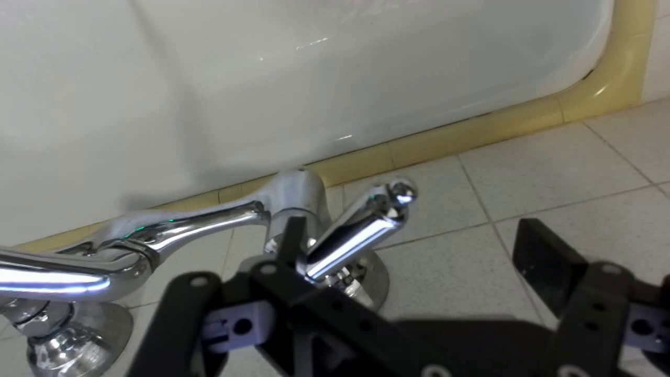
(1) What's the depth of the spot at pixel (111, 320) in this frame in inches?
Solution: roughly 11.5in
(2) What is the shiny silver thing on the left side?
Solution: A chrome faucet
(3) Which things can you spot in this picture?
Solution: A chrome faucet, a glossy white basin or tub, yellow trim tiles, pale wall or floor tiles, and a black gripper.
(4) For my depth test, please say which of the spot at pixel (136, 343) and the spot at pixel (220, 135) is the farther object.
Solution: the spot at pixel (220, 135)
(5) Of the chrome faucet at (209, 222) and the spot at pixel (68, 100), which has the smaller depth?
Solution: the chrome faucet at (209, 222)
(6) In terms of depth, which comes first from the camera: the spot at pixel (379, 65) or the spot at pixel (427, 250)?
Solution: the spot at pixel (427, 250)
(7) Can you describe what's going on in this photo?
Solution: A black gripper is held close to a shiny metal fixture with a lever, in front of pale tiles and a smooth white surface edged in yellow.
